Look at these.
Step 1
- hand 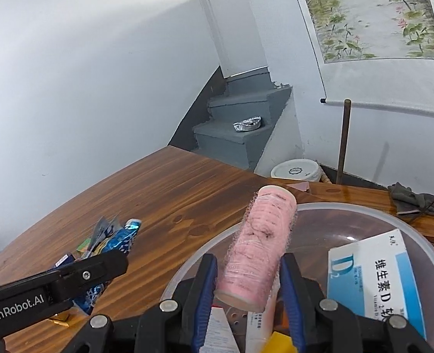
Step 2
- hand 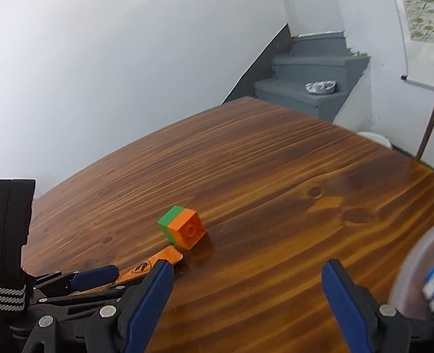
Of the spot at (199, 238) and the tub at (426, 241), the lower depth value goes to the tub at (426, 241).
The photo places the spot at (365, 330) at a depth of 5.3 centimeters.
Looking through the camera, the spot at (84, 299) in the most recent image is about 12.3 centimeters away.
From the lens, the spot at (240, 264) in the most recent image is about 20.7 centimeters away.
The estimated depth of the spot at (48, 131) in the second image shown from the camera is 155.5 centimeters.
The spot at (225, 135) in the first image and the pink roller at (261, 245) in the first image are 148.4 centimeters apart.
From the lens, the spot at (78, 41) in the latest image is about 135.9 centimeters away.
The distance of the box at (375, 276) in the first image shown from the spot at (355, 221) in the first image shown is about 7.4 centimeters.
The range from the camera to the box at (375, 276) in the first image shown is 12.4 centimeters.
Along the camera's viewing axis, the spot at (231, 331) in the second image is 15.3 centimeters out.
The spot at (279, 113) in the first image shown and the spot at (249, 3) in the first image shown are 82.5 centimeters apart.
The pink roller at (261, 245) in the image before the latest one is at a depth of 11.0 centimeters.
